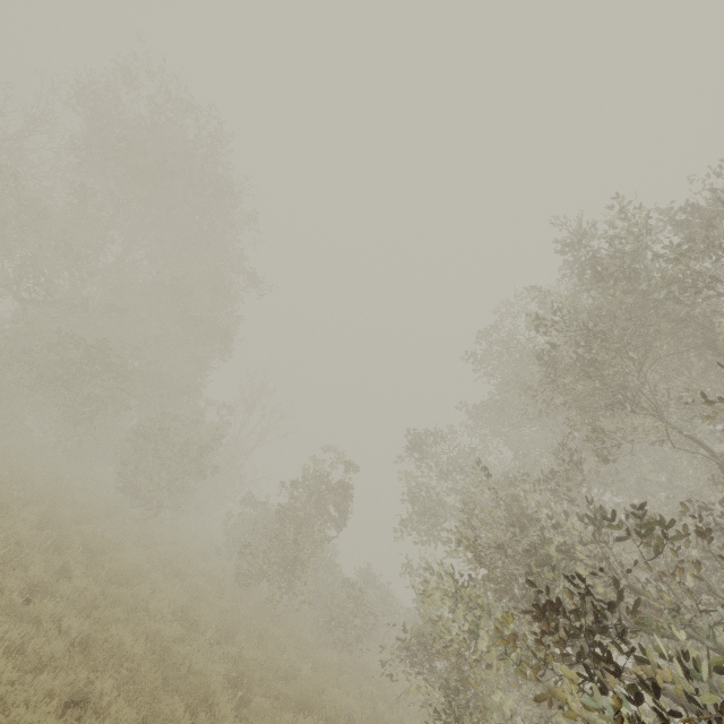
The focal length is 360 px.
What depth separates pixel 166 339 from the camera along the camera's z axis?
2108 cm

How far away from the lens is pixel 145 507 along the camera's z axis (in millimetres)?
15023

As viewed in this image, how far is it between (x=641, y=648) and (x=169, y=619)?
8.69 m

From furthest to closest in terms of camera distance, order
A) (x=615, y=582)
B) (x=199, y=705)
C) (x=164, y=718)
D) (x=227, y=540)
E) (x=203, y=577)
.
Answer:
(x=227, y=540) > (x=203, y=577) > (x=199, y=705) > (x=164, y=718) > (x=615, y=582)

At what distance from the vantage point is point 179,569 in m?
11.6

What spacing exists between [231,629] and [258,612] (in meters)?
3.05

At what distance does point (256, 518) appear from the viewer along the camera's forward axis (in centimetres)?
1878

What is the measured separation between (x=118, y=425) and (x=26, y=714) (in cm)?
2057

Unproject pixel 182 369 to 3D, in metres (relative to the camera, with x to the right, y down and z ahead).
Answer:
(-9.66, 0.40, 19.50)

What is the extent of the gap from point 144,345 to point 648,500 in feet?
73.2

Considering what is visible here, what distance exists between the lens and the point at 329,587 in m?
17.6

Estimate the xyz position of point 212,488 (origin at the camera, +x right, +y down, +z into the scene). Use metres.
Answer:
(-11.35, 9.55, 27.41)

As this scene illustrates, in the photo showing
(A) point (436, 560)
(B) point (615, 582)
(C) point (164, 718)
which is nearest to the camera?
(B) point (615, 582)

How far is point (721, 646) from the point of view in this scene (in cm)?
463

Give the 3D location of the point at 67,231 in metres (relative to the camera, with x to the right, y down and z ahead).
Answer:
(-12.47, -5.53, 15.32)

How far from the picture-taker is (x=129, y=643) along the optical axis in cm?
564

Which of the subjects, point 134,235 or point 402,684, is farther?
point 134,235

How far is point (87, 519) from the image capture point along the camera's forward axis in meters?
10.9

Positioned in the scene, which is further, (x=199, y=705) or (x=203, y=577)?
(x=203, y=577)

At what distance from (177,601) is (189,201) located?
57.5 ft

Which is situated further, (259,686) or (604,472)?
(604,472)

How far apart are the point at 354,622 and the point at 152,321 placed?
1585 centimetres

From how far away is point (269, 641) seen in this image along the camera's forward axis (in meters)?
9.47
